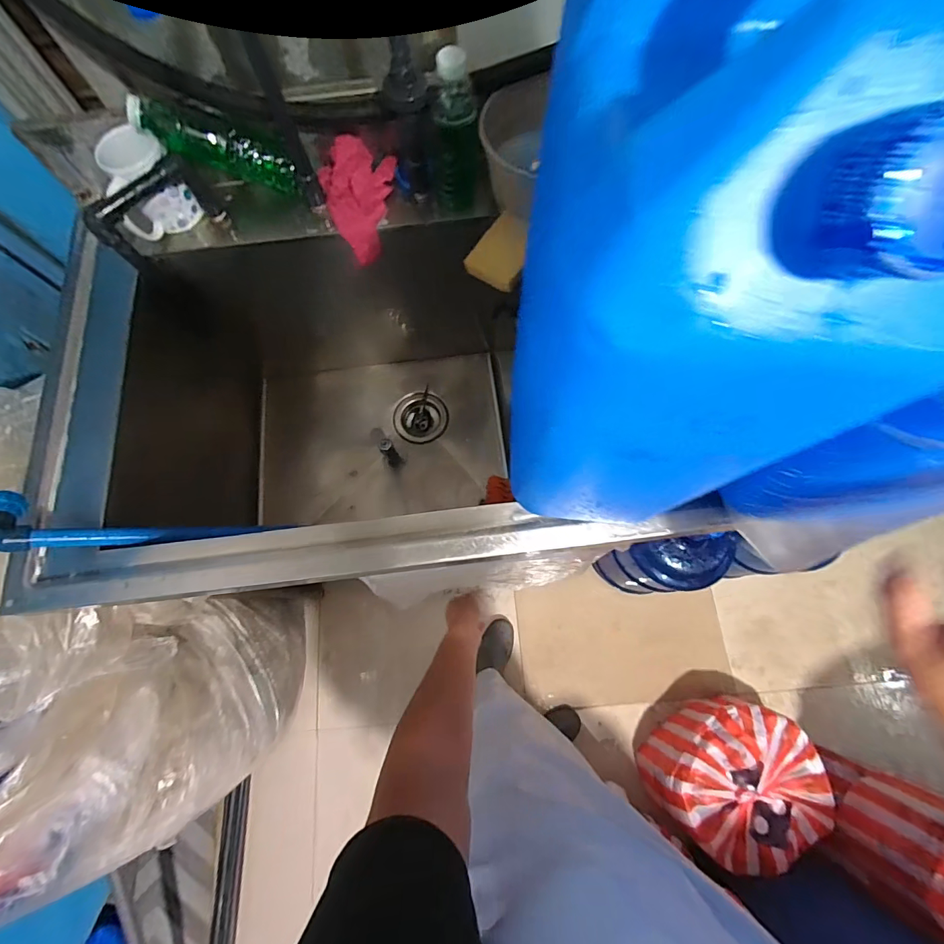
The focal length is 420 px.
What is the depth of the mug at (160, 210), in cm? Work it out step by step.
Endpoints: (112, 128), (181, 233)
Actual size ≈ 17.3 cm
Apparent size = √((181 - 112)² + (233 - 128)²) = 126 px
Distance = focal length × actual size / apparent size = 420 × 17.3 / 126 = 57.7 cm
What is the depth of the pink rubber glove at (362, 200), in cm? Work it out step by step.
Endpoints: (385, 157), (362, 266)
Actual size ≈ 16.5 cm
Apparent size = √((385 - 362)² + (266 - 157)²) = 111 px
Distance = focal length × actual size / apparent size = 420 × 16.5 / 111 = 62.4 cm
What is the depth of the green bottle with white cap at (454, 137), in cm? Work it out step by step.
Endpoints: (453, 45), (457, 211)
Actual size ≈ 21.7 cm
Apparent size = √((457 - 453)² + (211 - 45)²) = 166 px
Distance = focal length × actual size / apparent size = 420 × 21.7 / 166 = 54.9 cm
